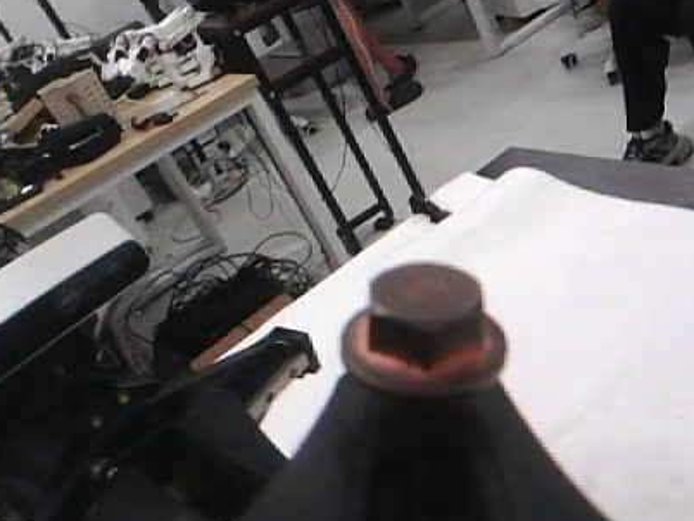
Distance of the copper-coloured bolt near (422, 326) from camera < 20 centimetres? yep
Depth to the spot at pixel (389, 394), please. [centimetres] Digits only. 10.3
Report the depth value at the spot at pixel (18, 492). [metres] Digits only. 0.320
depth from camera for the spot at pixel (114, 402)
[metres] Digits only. 0.319
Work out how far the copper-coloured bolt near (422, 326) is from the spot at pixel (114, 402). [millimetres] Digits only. 242
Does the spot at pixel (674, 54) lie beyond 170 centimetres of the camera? yep
